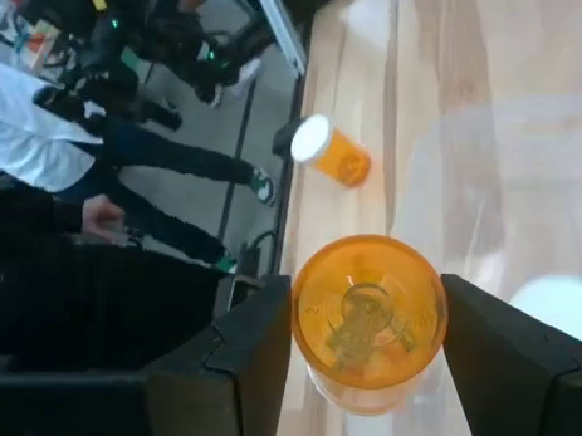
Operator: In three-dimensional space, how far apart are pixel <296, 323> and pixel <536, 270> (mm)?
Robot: 215 millimetres.
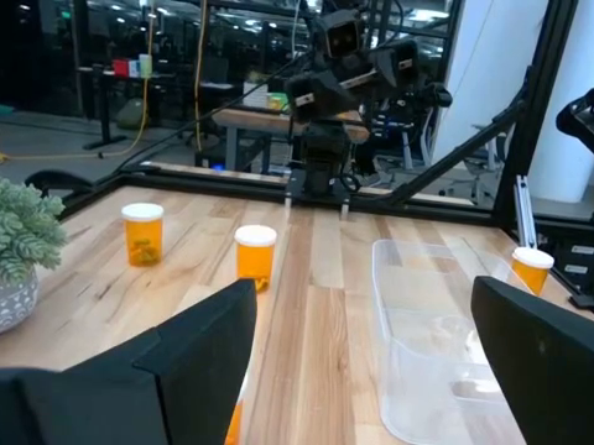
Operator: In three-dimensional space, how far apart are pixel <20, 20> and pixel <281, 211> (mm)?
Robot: 4321 millimetres.
